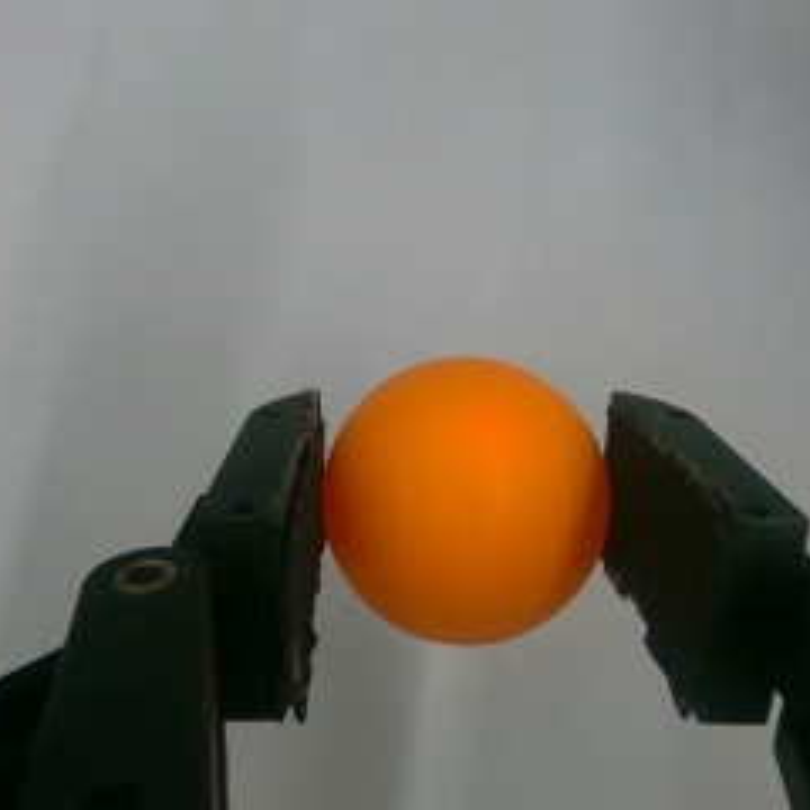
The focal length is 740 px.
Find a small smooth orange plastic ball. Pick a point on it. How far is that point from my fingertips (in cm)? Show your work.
Where the fingertips would meet: at (464, 453), depth ≈ 11.4 cm
Small smooth orange plastic ball: at (464, 480), depth ≈ 7.7 cm
Forward = object depth − fingertip depth = 7.7 − 11.4 = -3.7 cm
Right of the fingertips ≈ -0.3 cm
Down from the fingertips ≈ 0.0 cm
Distance = √(forward² + right² + down²) = √((-3.7)² + (-0.3)² + 0.0²) = 3.7 cm
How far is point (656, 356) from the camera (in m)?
0.186
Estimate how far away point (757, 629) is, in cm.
6.7
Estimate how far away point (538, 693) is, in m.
0.166
